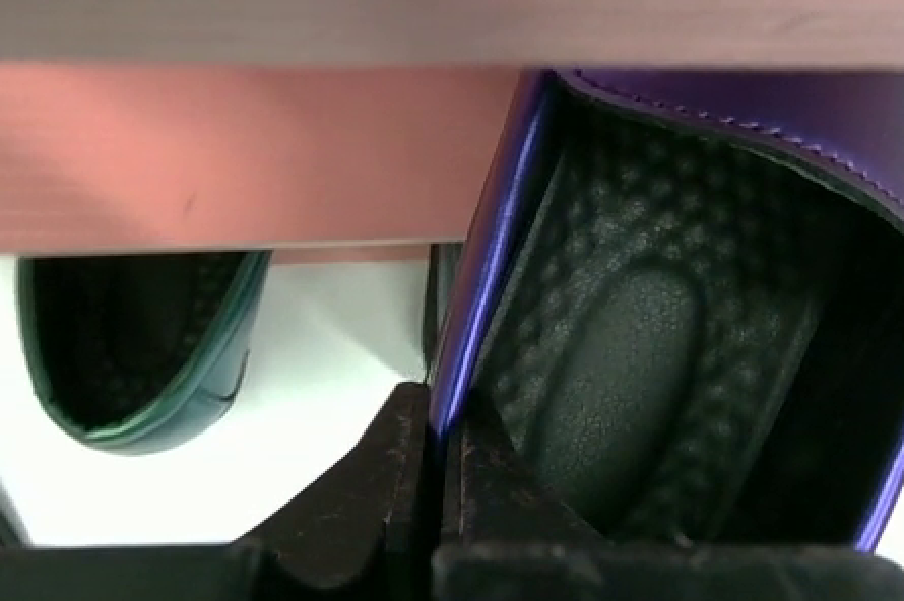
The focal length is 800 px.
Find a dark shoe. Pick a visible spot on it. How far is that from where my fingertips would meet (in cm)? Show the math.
Where the fingertips would meet: at (445, 402), depth ≈ 14.9 cm
Dark shoe: at (135, 340), depth ≈ 28.2 cm
Forward = object depth − fingertip depth = 28.2 − 14.9 = 13.3 cm
Right of the fingertips ≈ -11.6 cm
Down from the fingertips ≈ -0.8 cm
Total distance = √(forward² + right² + down²) = √(13.3² + (-11.6)² + (-0.8)²) = 17.7 cm
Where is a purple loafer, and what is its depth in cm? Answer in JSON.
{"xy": [718, 273], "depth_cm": 15.8}
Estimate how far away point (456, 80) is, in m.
0.203
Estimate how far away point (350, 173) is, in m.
0.199
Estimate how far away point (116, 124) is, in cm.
18.7
